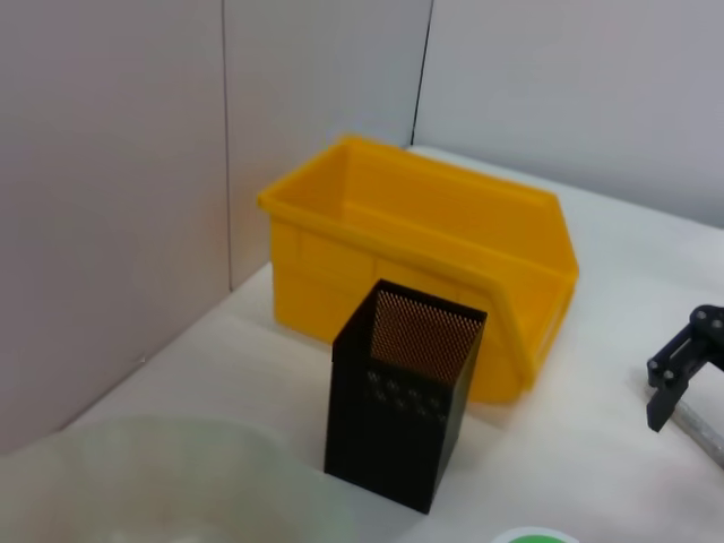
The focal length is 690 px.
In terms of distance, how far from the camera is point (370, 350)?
1.521ft

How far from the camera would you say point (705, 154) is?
0.777 meters

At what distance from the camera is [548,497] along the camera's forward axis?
0.446 m

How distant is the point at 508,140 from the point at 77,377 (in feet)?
1.948

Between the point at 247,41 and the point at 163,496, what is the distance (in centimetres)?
31.3

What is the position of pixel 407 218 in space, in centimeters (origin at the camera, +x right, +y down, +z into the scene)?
(4.6, -4.8, 59.0)

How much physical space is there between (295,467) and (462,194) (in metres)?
0.273

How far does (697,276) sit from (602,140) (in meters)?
0.211

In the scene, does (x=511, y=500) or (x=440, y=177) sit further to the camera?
(x=440, y=177)

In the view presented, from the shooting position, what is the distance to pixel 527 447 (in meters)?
0.479

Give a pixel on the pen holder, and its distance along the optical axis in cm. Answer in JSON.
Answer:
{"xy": [403, 413], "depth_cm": 38.7}

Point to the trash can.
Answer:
(420,250)

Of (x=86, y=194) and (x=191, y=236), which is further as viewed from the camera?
(x=191, y=236)

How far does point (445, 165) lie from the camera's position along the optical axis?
55.6cm

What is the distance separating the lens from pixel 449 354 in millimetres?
442

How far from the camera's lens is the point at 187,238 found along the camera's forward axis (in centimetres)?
51.0

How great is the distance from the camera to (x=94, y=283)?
1.430ft

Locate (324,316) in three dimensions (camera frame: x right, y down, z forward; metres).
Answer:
(-0.023, 0.032, 0.531)

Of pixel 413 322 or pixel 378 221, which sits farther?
pixel 378 221
